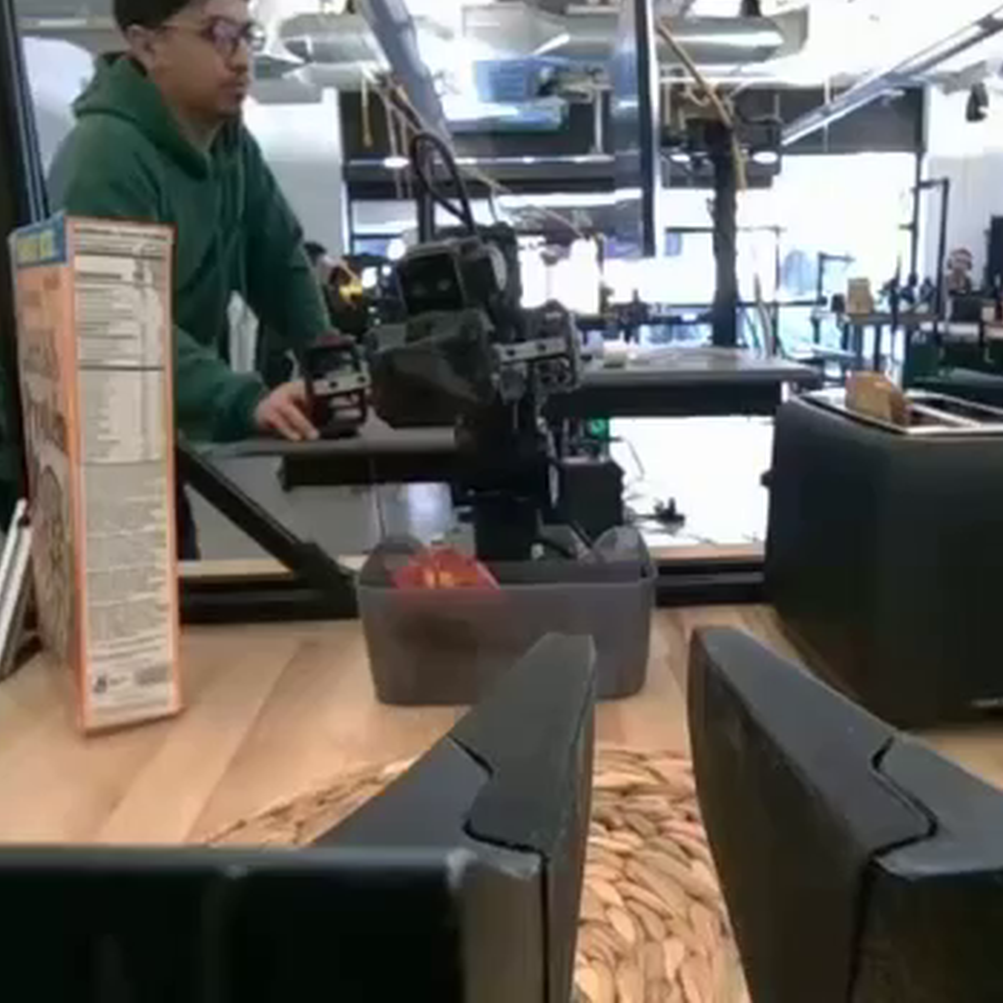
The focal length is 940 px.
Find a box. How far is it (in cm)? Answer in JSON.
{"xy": [93, 265], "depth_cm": 50.9}
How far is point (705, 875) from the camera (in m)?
0.407
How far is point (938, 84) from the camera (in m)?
5.443
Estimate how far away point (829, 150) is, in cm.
555.7
